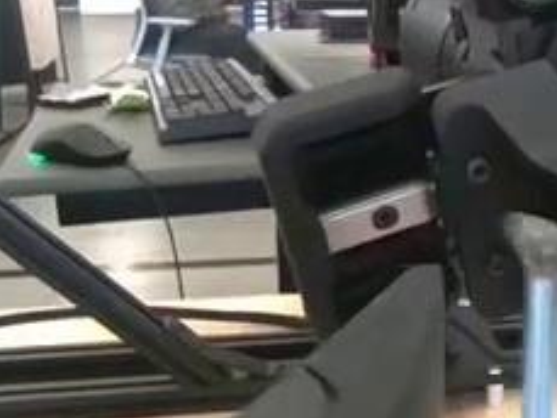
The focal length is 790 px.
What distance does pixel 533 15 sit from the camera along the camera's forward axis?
7.65 inches

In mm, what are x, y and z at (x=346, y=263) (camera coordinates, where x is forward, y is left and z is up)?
(198, -18, -14)

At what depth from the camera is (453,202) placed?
18.4 centimetres

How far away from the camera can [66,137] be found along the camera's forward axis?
96.6 centimetres

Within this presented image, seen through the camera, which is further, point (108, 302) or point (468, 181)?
point (108, 302)

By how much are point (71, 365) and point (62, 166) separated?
0.366m

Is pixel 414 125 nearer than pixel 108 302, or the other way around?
pixel 414 125

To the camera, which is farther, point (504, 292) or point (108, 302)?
point (108, 302)

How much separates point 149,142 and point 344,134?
86.2cm

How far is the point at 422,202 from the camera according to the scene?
0.193 meters

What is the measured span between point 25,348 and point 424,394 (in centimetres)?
59.4

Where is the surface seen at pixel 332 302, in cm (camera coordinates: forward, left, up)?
(20.0, -1.4, -2.3)

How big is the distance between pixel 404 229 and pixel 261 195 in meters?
0.739

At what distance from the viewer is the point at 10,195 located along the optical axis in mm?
890

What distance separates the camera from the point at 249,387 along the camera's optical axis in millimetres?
573

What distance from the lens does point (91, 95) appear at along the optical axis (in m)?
1.248

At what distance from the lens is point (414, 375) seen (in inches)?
2.96

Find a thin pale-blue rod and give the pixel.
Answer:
[533,392]
